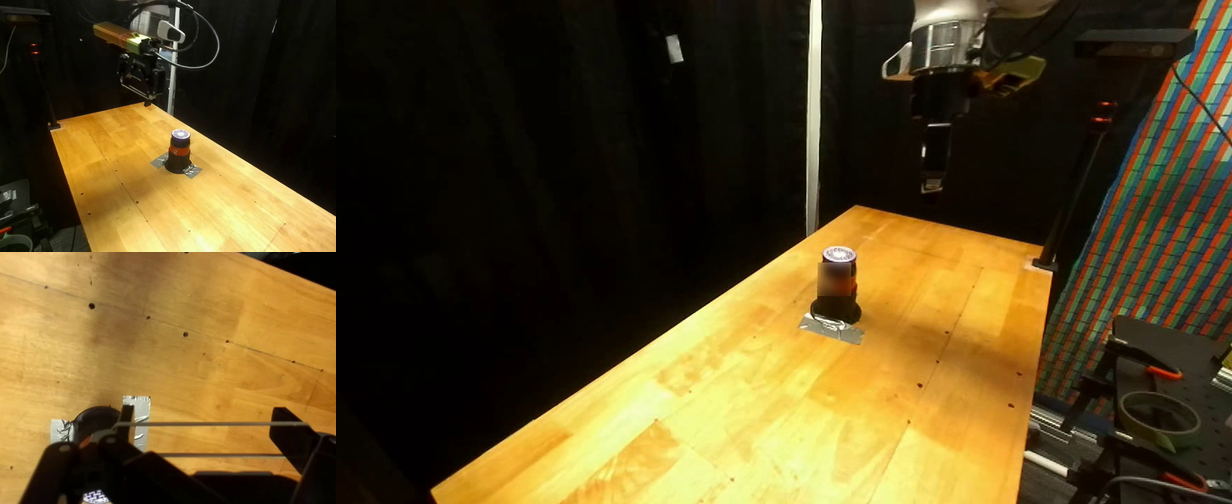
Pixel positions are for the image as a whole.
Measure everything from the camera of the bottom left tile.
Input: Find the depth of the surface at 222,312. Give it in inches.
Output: approx. 17.4 inches
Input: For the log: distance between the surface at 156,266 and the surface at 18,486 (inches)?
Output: approx. 16.9 inches
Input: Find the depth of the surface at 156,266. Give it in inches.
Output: approx. 15.7 inches
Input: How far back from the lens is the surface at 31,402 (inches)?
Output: approx. 15.8 inches
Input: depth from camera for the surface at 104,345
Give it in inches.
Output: approx. 16.0 inches
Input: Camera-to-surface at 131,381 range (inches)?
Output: approx. 17.0 inches
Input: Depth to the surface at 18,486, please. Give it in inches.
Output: approx. 16.7 inches
